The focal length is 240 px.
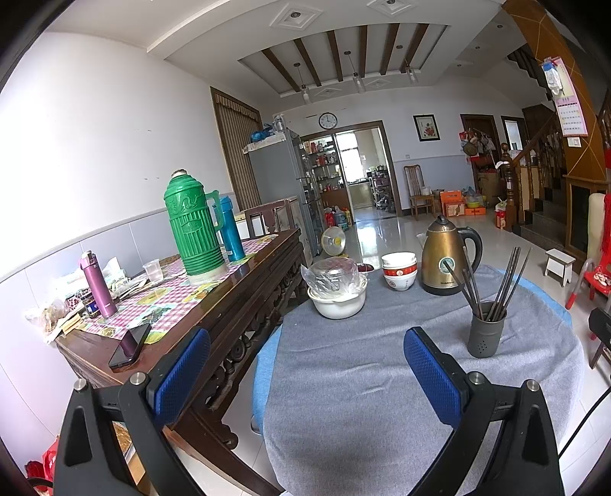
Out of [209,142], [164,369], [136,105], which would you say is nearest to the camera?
[164,369]

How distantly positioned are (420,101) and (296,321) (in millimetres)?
5006

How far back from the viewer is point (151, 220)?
52.98 inches

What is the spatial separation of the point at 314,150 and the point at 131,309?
4.647m

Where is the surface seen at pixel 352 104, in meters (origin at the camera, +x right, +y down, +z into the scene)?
(0.949, -3.162, 3.860)

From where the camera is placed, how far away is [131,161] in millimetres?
1173

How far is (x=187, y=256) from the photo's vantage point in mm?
602

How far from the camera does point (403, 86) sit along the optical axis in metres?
3.412

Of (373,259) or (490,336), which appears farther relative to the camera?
(373,259)

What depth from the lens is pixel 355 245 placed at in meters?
3.301

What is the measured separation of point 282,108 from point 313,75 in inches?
49.69

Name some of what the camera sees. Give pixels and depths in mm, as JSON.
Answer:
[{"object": "green thermos", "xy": [193, 229], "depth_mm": 585}, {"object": "dark wooden sideboard", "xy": [244, 290], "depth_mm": 599}]

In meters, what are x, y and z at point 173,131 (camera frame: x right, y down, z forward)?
(-1.153, -1.147, 1.586)

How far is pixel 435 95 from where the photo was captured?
333.0 cm

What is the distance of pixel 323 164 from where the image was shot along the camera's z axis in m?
4.502

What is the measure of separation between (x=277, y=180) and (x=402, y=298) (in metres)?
2.672

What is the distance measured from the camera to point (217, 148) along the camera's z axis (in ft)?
7.476

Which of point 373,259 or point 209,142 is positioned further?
point 373,259
